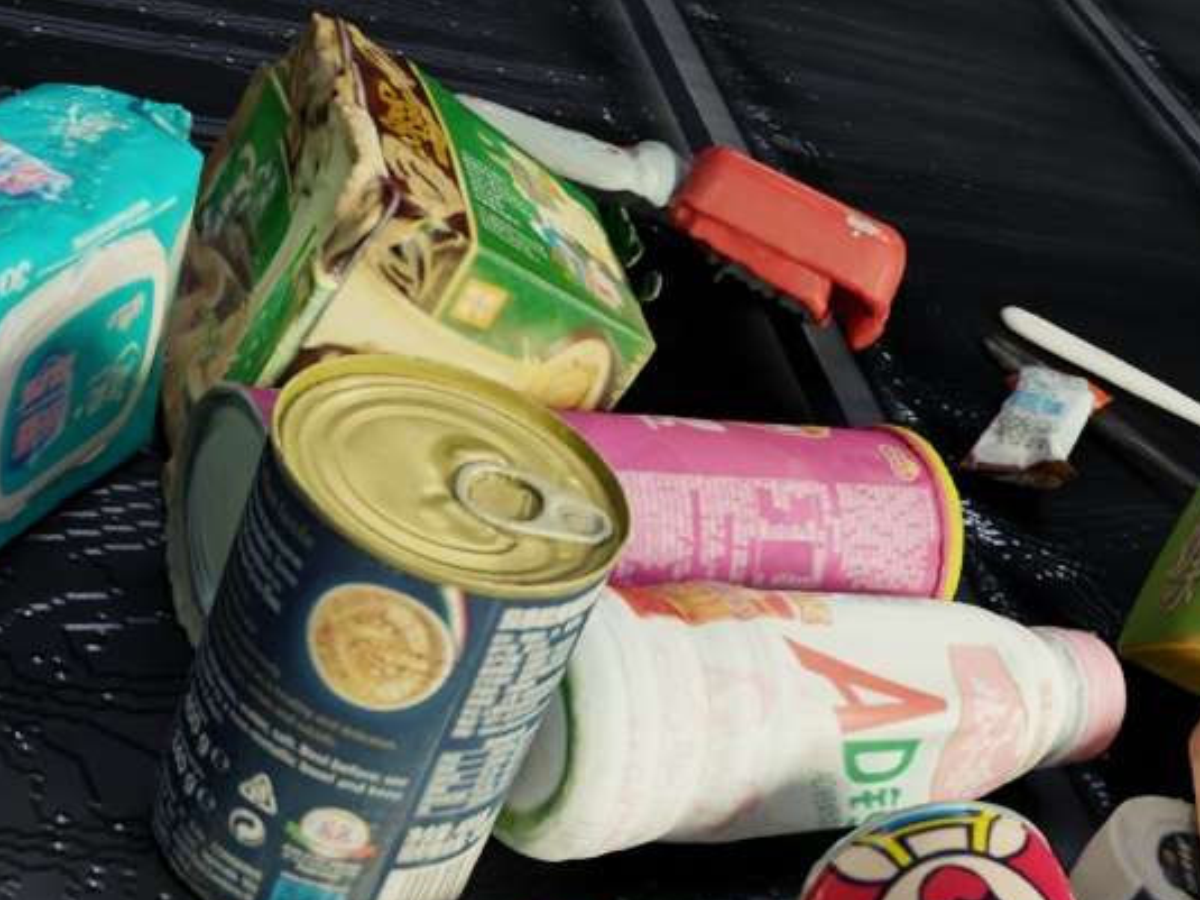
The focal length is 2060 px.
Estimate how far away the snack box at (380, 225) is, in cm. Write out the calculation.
Endpoints: (165, 332), (652, 332)
True span ≈ 13.8 cm
Span in the image = 652 - 165 = 487 px
Depth = focal length · true span / span in the image = 2060 · 13.8 / 487 = 58.4 cm
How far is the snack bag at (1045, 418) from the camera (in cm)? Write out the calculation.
Endpoints: (1066, 372), (1010, 481)
True span ≈ 4.7 cm
Span in the image = √((1066 - 1010)² + (481 - 372)²) = 123 px
Depth = focal length · true span / span in the image = 2060 · 4.7 / 123 = 78.7 cm
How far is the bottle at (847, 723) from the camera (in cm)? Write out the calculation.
Endpoints: (519, 767), (1126, 691)
True span ≈ 16.2 cm
Span in the image = √((1126 - 519)² + (767 - 691)²) = 612 px
Depth = focal length · true span / span in the image = 2060 · 16.2 / 612 = 54.5 cm
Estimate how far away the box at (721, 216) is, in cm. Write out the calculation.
Endpoints: (461, 97), (877, 341)
True span ≈ 16.8 cm
Span in the image = √((877 - 461)² + (341 - 97)²) = 482 px
Depth = focal length · true span / span in the image = 2060 · 16.8 / 482 = 71.8 cm
